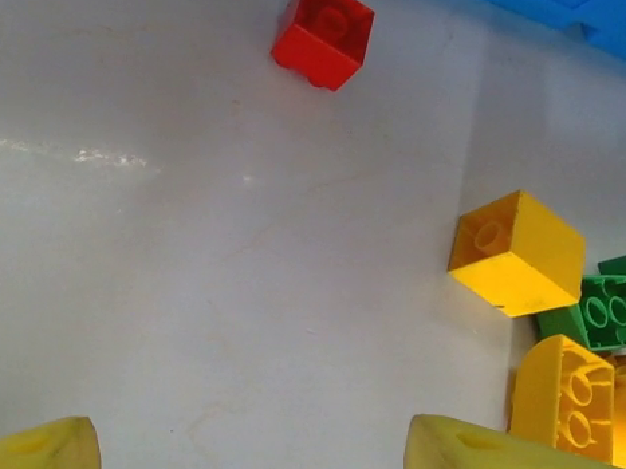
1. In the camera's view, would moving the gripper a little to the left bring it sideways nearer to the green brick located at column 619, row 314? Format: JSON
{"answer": "no"}
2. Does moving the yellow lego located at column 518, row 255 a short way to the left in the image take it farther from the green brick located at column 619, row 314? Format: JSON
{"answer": "yes"}
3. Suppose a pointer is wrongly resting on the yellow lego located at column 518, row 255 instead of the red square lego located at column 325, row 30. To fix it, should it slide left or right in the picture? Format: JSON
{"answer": "left"}
